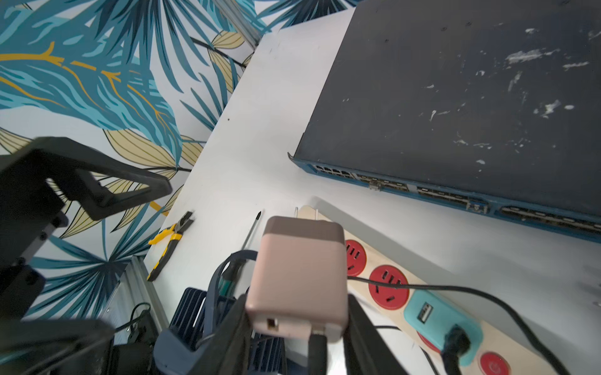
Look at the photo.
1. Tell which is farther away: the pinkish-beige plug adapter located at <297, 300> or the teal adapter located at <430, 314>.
The teal adapter
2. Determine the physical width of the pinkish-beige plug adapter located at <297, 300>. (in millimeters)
Roughly 39 mm
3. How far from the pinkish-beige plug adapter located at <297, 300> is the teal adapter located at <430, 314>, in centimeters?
Roughly 11.8 cm
